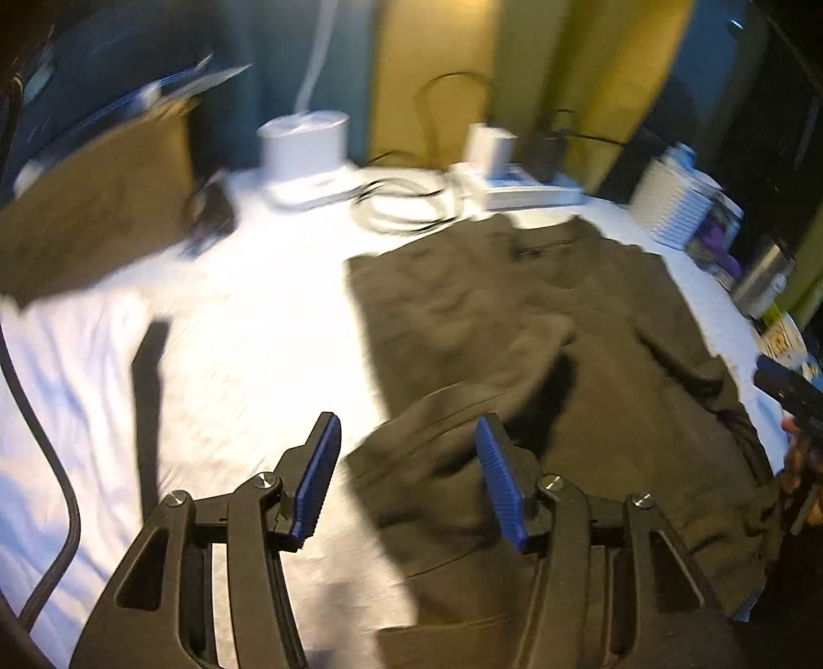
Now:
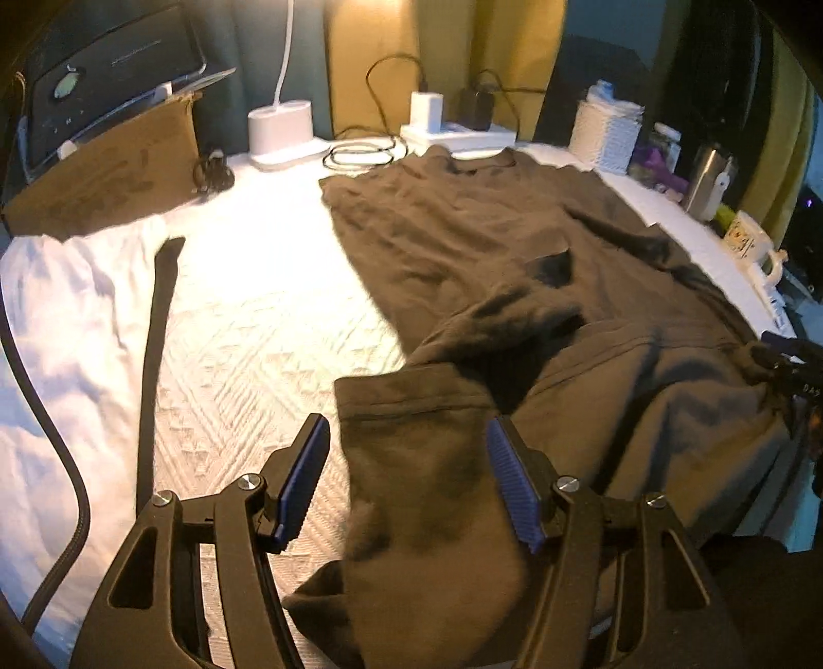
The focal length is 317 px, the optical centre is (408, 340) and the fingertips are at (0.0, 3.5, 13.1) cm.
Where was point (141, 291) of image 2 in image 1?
[116, 423]
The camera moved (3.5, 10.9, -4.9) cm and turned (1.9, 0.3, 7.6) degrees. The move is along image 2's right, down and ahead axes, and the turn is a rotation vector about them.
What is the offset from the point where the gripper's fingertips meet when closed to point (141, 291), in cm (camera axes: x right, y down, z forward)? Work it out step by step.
In image 1: (116, 423)
Lens distortion: too large to triangulate
Depth by eye ≈ 16.3 cm
Right of the camera ≈ -19.0 cm
Down from the camera ≈ -3.5 cm
From the fingertips = (right, down, depth) - fingertips = (-19.0, -3.5, 16.3) - (0.0, 3.5, 13.1) = (-19.0, -7.0, 3.2) cm
Between the fingers? no
